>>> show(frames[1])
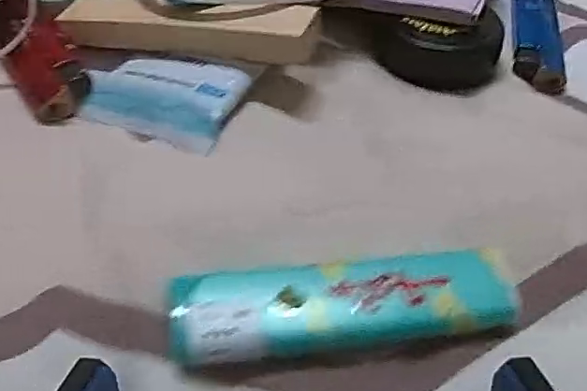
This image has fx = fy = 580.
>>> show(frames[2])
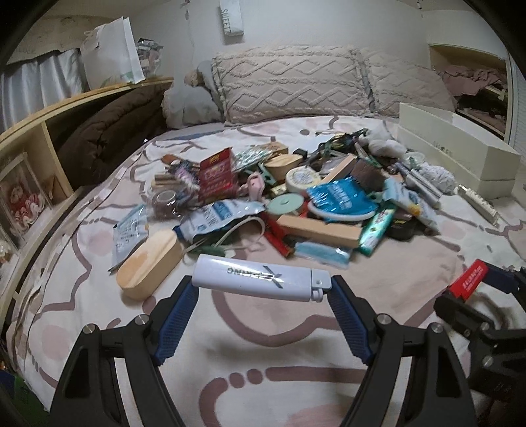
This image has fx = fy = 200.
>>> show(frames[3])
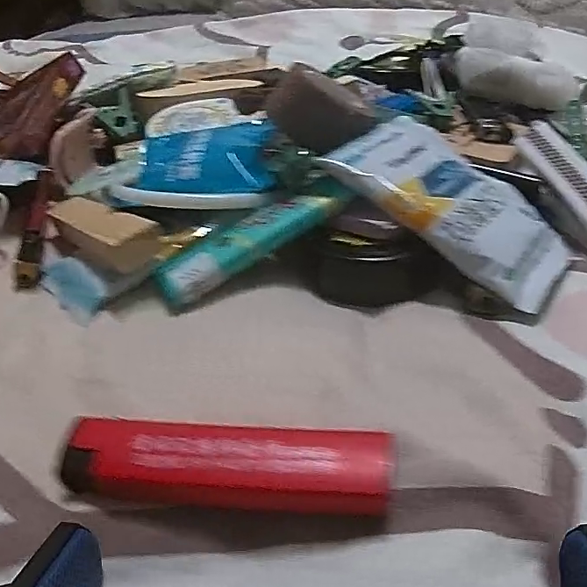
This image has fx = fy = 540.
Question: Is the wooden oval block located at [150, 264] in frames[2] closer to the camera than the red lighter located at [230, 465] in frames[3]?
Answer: No.

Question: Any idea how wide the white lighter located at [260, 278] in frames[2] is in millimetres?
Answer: ~18 millimetres.

